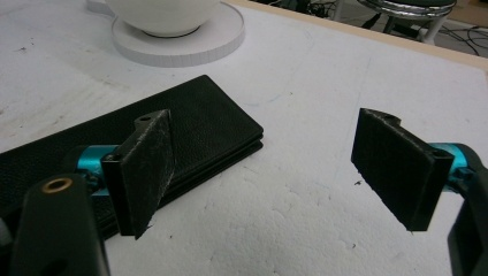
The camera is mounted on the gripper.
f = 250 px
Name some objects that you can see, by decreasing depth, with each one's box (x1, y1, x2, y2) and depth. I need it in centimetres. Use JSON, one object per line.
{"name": "white round board", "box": [87, 0, 245, 68], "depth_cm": 30.5}
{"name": "black leather wallet", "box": [0, 76, 264, 238], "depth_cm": 18.9}

